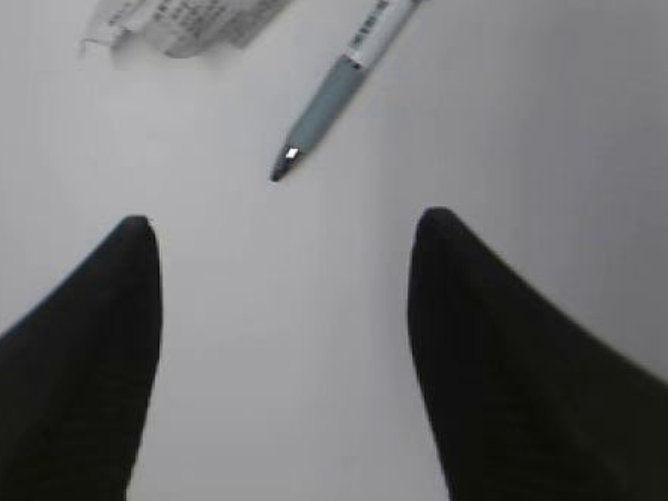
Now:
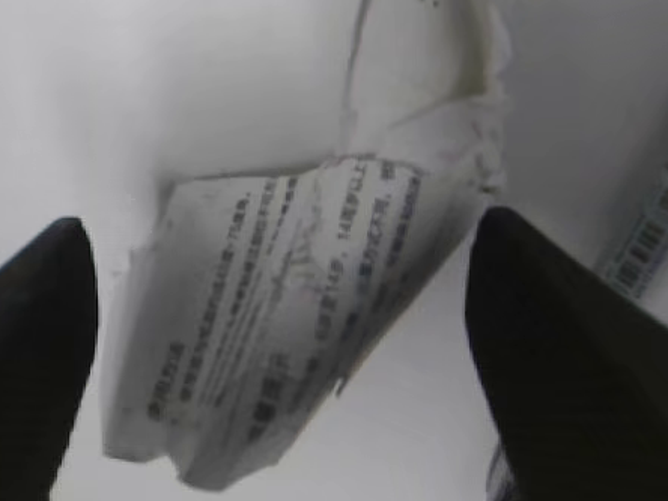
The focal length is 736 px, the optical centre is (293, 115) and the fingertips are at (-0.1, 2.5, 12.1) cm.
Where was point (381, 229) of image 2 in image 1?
out of view
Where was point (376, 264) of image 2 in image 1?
out of view
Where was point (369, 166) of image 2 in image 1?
out of view
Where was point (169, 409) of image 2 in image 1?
[118, 22]
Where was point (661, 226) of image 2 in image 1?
[374, 16]
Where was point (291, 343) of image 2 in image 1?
out of view
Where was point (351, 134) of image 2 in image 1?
out of view
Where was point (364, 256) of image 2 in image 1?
out of view
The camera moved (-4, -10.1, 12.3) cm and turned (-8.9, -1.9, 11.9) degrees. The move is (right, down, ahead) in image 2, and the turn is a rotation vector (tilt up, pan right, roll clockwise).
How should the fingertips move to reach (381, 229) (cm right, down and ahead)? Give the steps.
In image 1: out of view, so can't triangulate
Depth: about 10.8 cm
Right of the camera = (x - centre x) * depth / focal length = (381 - 293) * 10.8 / 736 = 1.3 cm
Down from the camera = (y - centre y) * depth / focal length = (229 - 115) * 10.8 / 736 = 1.7 cm
Offset = (right, down, depth) - fingertips = (1.3, 1.7, 10.8) - (-0.1, 2.5, 12.1) = (1.4, -0.8, -1.3) cm
Between the fingers? maybe
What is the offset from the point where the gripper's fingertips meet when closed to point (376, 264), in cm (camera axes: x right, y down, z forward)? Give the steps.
In image 1: out of view, so can't triangulate
Depth: about 10.8 cm
Right of the camera = (x - centre x) * depth / focal length = (376 - 293) * 10.8 / 736 = 1.2 cm
Down from the camera = (y - centre y) * depth / focal length = (264 - 115) * 10.8 / 736 = 2.2 cm
Offset = (right, down, depth) - fingertips = (1.2, 2.2, 10.8) - (-0.1, 2.5, 12.1) = (1.3, -0.3, -1.3) cm
Between the fingers? yes
